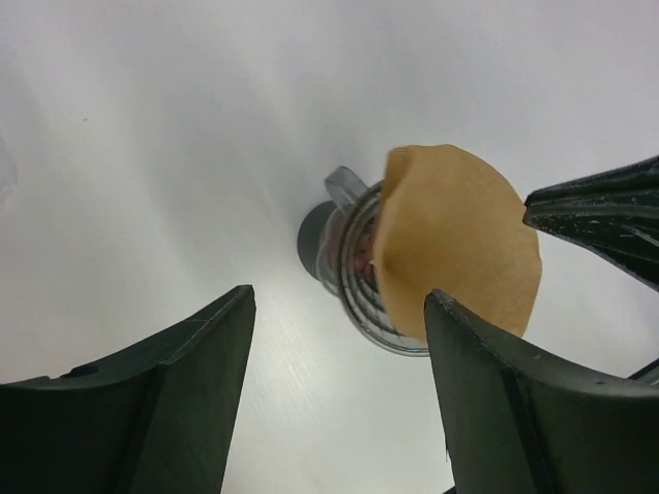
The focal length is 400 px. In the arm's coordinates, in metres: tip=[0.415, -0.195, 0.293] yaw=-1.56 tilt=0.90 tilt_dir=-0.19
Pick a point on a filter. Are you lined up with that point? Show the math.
Filter: pixel (458, 242)
Spot straight below the gripper: (277, 268)
Offset right in the picture ≈ 0.086 m
Offset up in the picture ≈ 0.022 m
Picture right, in the arm's axes = (cos(yaw), sin(yaw)) = (cos(-1.56), sin(-1.56)) = (0.011, -1.000)
Picture up, in the arm's axes = (-sin(yaw), cos(yaw)) = (1.000, 0.011)
Move = offset right × picture right + offset up × picture up = 0.086 × (0.011, -1.000) + 0.022 × (1.000, 0.011) = (0.023, -0.086) m
Goal = tip + move = (0.415, -0.195) + (0.023, -0.086) = (0.438, -0.281) m
Distance to move = √(0.023² + (-0.086)²) = 0.089 m
Lined up (within 0.02 m)? 0.089 ≥ 0.02, so no
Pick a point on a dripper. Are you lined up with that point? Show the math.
Dripper: pixel (355, 273)
Spot straight below the gripper: (277, 268)
Offset right in the picture ≈ 0.027 m
Offset up in the picture ≈ 0.006 m
Picture right, in the arm's axes = (cos(yaw), sin(yaw)) = (cos(-1.56), sin(-1.56)) = (0.011, -1.000)
Picture up, in the arm's axes = (-sin(yaw), cos(yaw)) = (1.000, 0.011)
Move = offset right × picture right + offset up × picture up = 0.027 × (0.011, -1.000) + 0.006 × (1.000, 0.011) = (0.006, -0.027) m
Goal = tip + move = (0.415, -0.195) + (0.006, -0.027) = (0.421, -0.222) m
Distance to move = √(0.006² + (-0.027)²) = 0.028 m
Lined up (within 0.02 m)? 0.028 ≥ 0.02, so no
